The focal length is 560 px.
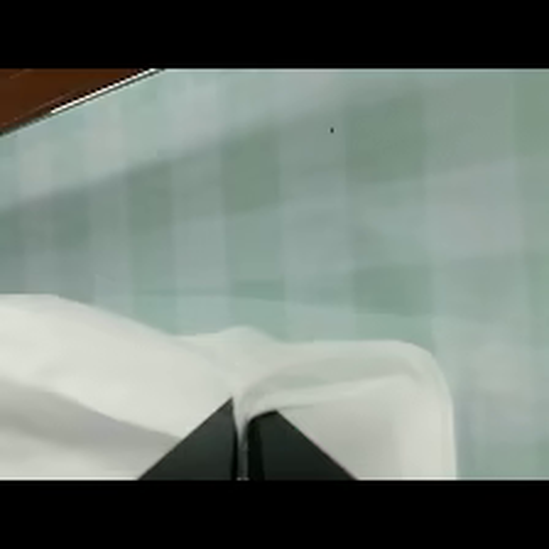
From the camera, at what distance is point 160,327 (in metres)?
0.364

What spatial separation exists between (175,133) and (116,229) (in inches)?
3.06

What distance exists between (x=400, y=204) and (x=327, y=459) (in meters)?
0.165

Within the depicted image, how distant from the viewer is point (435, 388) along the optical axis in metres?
0.263

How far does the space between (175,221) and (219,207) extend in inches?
1.38

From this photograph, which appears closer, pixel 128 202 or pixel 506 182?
pixel 506 182

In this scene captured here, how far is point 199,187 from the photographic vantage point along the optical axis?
342mm

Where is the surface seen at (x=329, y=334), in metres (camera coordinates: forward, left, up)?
(0.295, -0.048, -0.016)

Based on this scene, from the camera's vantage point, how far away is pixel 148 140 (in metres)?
0.364

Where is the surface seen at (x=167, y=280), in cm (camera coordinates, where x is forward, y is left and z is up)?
(35.8, 4.5, 1.6)

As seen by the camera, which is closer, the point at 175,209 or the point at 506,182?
the point at 506,182

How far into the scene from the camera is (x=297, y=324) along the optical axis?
0.304m

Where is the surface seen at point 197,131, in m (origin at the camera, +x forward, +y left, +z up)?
(0.342, 0.025, 0.106)

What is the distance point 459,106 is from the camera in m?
0.256

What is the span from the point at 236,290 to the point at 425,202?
11.6 cm

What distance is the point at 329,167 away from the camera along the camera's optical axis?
29.3cm

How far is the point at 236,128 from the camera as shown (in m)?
0.325

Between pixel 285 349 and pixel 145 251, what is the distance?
0.121 metres

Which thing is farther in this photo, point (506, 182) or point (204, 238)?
point (204, 238)

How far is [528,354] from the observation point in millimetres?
240

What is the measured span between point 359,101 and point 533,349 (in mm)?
144
